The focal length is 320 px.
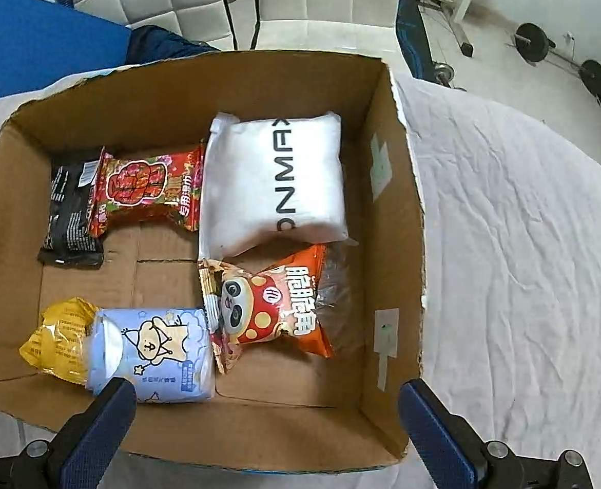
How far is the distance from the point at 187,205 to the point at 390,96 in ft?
0.574

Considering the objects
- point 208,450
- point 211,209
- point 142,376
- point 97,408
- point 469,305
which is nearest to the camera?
point 97,408

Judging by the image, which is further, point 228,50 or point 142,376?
point 228,50

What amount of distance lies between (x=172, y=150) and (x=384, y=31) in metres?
0.820

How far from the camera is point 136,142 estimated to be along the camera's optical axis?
10.70 inches

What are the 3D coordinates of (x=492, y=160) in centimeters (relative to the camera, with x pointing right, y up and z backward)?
(21.1, 9.8, -29.4)

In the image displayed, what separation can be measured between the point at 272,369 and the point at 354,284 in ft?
0.311

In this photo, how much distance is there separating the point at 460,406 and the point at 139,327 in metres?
0.281

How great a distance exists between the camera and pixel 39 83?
1.332 ft

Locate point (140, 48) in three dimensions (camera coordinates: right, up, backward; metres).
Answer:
(-0.367, 0.506, -0.603)

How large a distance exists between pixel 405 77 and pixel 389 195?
20.3cm

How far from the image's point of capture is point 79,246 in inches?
9.51

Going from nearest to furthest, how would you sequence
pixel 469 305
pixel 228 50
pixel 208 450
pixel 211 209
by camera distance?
pixel 208 450 < pixel 211 209 < pixel 469 305 < pixel 228 50

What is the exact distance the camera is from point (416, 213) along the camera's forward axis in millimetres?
163

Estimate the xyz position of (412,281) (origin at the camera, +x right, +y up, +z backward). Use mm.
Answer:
(61, -18, -163)

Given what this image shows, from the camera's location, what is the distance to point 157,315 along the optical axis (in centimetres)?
21.3

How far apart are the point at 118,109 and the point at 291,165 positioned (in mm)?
162

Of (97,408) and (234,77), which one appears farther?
(234,77)

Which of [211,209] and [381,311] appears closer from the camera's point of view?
[381,311]

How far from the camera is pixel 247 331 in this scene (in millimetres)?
195

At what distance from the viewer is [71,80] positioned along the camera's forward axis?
1.033 ft

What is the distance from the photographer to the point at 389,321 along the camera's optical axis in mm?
190

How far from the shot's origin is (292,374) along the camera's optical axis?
0.234 meters
